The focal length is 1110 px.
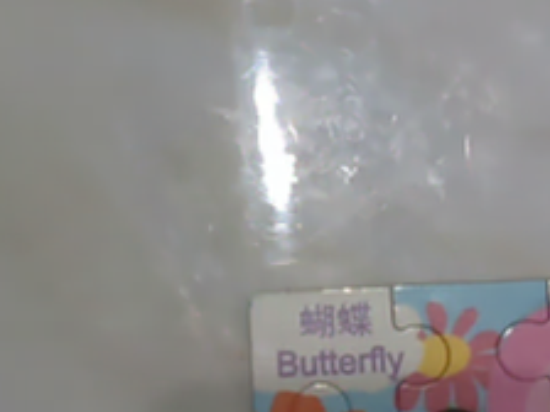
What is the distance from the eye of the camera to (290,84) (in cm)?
23.0

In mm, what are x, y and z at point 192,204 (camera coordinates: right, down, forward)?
(-17, 0, 228)

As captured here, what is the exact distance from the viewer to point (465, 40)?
23.1 cm

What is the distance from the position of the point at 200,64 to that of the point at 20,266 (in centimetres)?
5.6

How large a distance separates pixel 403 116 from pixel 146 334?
0.228ft

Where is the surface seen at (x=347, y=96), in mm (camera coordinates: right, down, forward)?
(15, -22, 230)

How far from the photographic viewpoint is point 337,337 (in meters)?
0.224

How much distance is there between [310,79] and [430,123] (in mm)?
26

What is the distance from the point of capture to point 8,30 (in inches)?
9.10

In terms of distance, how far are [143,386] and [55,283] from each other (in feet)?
0.091

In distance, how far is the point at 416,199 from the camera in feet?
0.749

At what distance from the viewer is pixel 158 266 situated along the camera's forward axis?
227 millimetres

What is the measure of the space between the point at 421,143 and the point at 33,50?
83mm

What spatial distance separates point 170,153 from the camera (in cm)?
22.9

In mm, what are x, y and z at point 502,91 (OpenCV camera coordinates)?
(47, -23, 230)

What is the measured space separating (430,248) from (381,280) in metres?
0.012

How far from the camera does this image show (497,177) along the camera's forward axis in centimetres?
22.9

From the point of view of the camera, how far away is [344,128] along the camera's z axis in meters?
0.230
